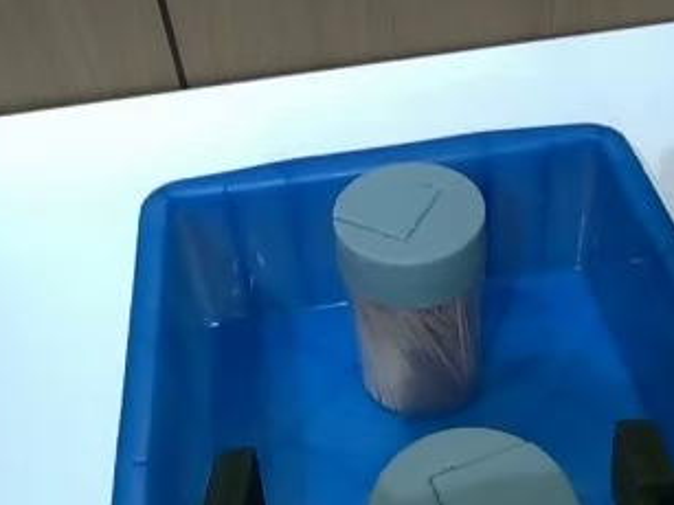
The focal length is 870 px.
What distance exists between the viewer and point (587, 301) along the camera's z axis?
34.1cm

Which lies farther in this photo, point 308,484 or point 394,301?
point 308,484

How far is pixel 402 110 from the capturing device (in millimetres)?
460

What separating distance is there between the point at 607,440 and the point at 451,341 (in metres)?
0.068

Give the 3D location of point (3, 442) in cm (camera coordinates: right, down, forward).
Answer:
(-12.1, 6.9, 33.2)

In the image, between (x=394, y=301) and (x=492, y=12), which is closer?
(x=394, y=301)

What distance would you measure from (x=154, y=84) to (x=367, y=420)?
10.28 inches

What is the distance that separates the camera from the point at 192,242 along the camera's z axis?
0.318 metres

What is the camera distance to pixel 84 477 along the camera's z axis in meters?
0.318

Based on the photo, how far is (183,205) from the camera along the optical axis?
309 millimetres

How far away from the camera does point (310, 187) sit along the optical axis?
1.021 feet

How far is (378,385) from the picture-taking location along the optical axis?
30.4cm

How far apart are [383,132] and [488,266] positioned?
125 mm

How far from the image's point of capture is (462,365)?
0.965ft

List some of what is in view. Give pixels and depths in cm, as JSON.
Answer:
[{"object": "blue box", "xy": [189, 310], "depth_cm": 31.2}]

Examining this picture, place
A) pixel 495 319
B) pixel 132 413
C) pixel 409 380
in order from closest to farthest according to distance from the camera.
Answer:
1. pixel 132 413
2. pixel 409 380
3. pixel 495 319

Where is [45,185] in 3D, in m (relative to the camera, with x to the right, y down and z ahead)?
(-0.144, -0.034, 0.439)

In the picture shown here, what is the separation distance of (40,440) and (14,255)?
107 millimetres
